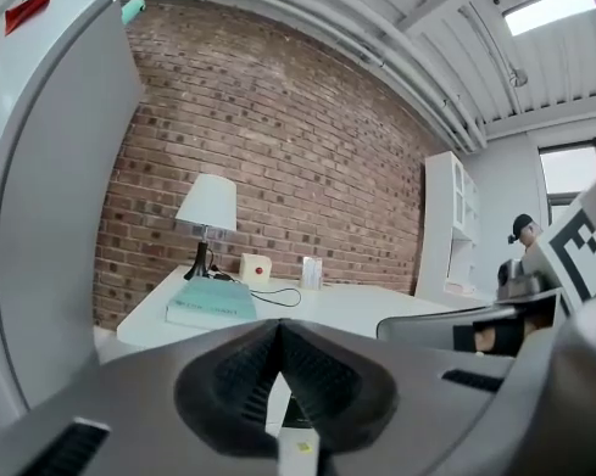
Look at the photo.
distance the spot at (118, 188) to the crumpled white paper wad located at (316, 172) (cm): Crumpled white paper wad not visible
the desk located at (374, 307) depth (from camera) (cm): 66
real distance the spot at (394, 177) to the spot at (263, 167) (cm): 103
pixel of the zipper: Not in frame
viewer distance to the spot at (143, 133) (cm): 58
